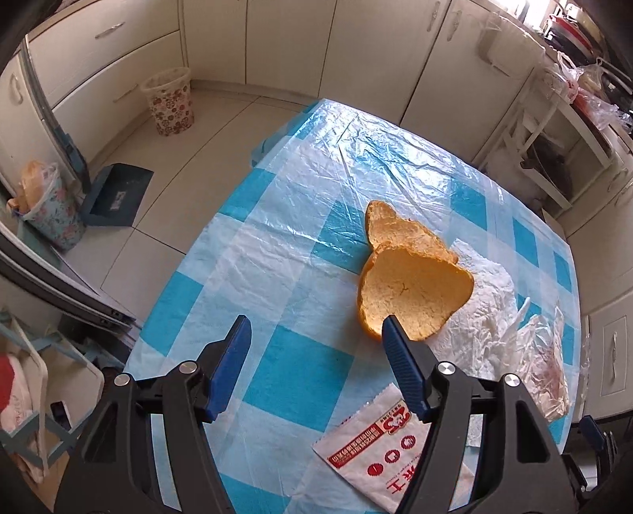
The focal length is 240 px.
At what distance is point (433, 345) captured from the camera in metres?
0.147

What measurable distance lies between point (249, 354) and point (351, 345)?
6.7 centimetres

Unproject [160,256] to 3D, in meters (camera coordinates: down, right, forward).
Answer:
(-0.001, -0.439, 0.594)

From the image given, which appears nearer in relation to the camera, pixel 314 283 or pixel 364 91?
pixel 314 283

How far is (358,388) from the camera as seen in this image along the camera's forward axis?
0.142 meters

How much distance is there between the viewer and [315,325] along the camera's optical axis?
156mm

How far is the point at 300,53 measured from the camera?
732 millimetres

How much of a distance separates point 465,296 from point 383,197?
0.377 ft

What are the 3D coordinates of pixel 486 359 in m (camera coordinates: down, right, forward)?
(0.085, 0.143, 0.153)

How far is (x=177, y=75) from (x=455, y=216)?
1.108 m

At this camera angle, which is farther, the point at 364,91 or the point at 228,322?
the point at 364,91

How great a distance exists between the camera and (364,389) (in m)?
0.142

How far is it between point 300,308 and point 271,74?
111.1 centimetres

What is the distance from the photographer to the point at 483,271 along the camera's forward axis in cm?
18.2

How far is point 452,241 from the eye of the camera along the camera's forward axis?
8.11 inches

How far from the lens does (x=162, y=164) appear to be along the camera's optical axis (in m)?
0.736

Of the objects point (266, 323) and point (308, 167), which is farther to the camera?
point (308, 167)
